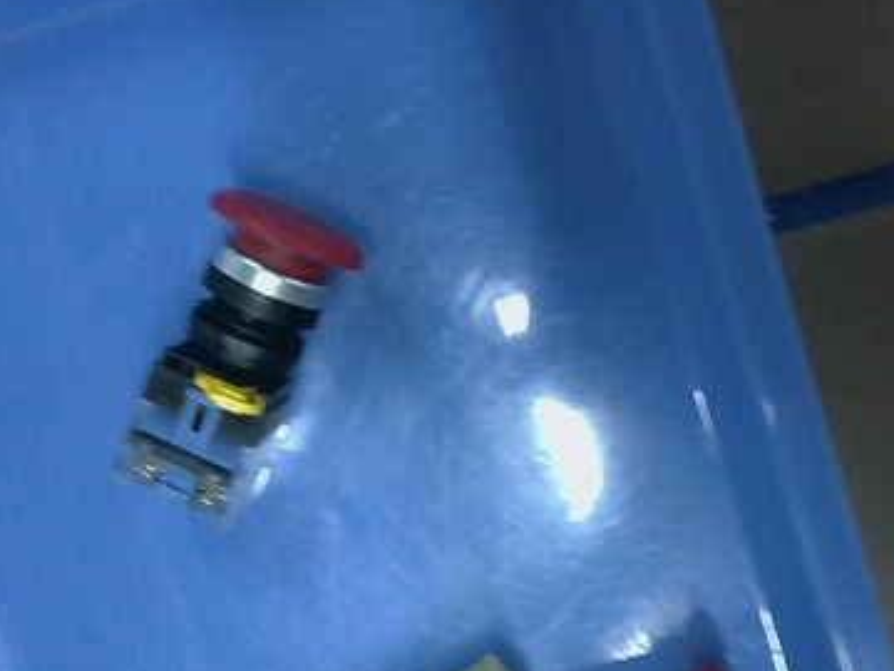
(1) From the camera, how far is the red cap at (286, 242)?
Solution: 10.4 inches
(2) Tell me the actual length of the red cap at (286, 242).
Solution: 1.3 inches
